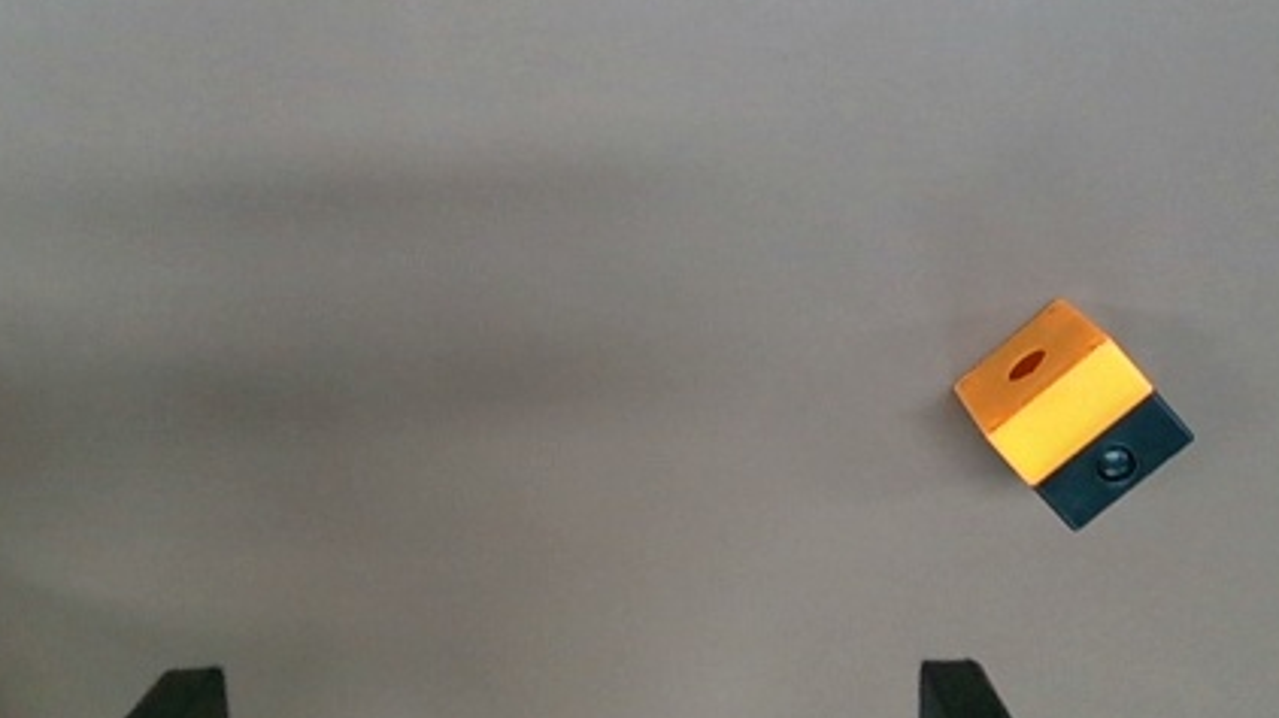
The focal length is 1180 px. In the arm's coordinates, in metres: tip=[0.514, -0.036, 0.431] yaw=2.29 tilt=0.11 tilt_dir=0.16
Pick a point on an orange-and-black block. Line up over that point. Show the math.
Orange-and-black block: at (1059, 398)
Going straight down, the gripper lands at: (671, 193)
Offset right in the picture ≈ 0.178 m
Offset up in the picture ≈ -0.085 m
Picture right, in the arm's axes = (cos(yaw), sin(yaw)) = (cos(2.29), sin(2.29)) = (-0.659, 0.752)
Picture up, in the arm's axes = (-sin(yaw), cos(yaw)) = (-0.752, -0.659)
Move = offset right × picture right + offset up × picture up = 0.178 × (-0.659, 0.752) + (-0.085) × (-0.752, -0.659) = (-0.053, 0.190) m
Goal = tip + move = (0.514, -0.036) + (-0.053, 0.190) = (0.461, 0.154) m
Distance to move = √((-0.053)² + 0.190²) = 0.197 m
Lined up to begin with (within 0.02 m)? 0.197 ≥ 0.02, so no
